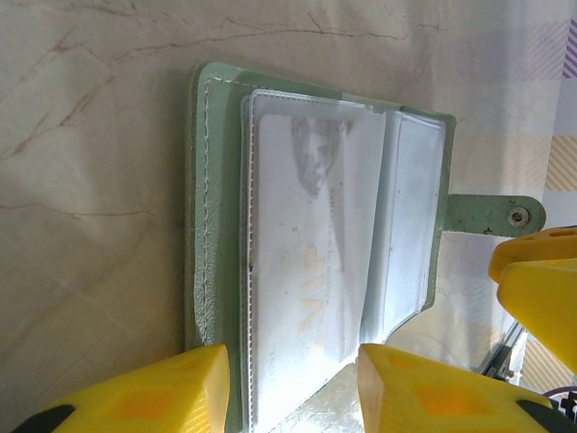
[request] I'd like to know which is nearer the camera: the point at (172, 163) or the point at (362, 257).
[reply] the point at (172, 163)
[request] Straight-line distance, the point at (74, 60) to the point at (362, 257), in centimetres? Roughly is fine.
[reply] 10 cm
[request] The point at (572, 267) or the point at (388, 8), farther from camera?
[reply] the point at (388, 8)
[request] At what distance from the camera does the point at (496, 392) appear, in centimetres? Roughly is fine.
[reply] 6 cm
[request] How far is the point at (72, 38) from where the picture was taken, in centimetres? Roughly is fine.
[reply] 7 cm
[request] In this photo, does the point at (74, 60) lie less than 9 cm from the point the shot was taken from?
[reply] yes
